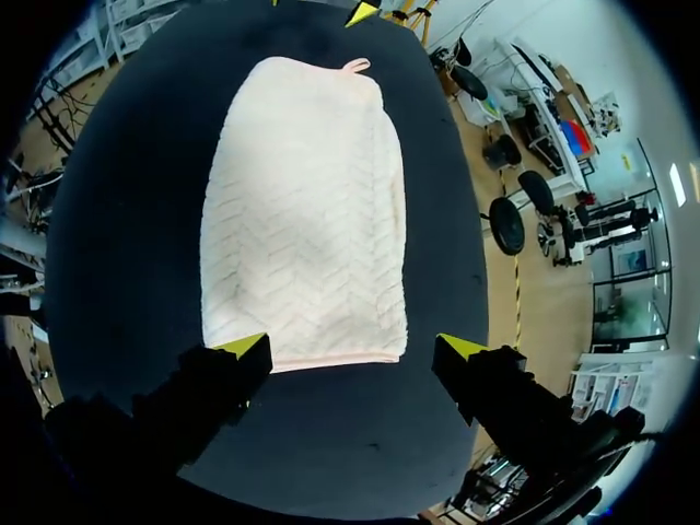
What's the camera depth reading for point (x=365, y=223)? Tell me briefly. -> The estimated depth of point (x=365, y=223) from the camera is 23.1cm.
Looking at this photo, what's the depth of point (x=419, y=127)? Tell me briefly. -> The camera is separated from point (x=419, y=127) by 31.2cm.
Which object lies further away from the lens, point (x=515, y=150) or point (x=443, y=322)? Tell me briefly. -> Seen from the camera, of point (x=515, y=150) and point (x=443, y=322) the further one is point (x=515, y=150).
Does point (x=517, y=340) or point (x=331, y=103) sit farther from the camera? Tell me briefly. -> Looking at point (x=517, y=340) and point (x=331, y=103), the one further back is point (x=517, y=340).
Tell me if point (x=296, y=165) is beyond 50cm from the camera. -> Nope.
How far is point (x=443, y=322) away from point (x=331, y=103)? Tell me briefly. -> Straight-line distance, point (x=443, y=322) to point (x=331, y=103): 31.1cm.
